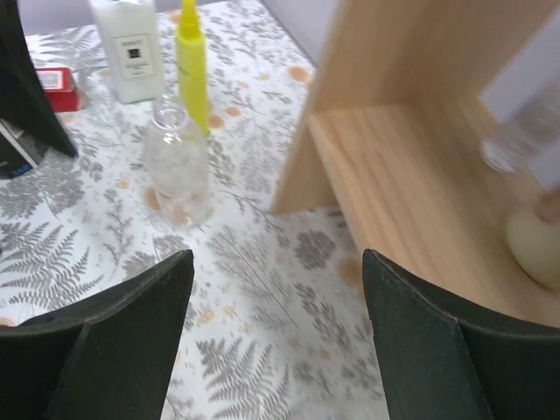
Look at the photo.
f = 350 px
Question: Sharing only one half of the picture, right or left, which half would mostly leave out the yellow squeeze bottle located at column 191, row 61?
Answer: right

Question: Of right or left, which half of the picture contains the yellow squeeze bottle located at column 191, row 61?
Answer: left

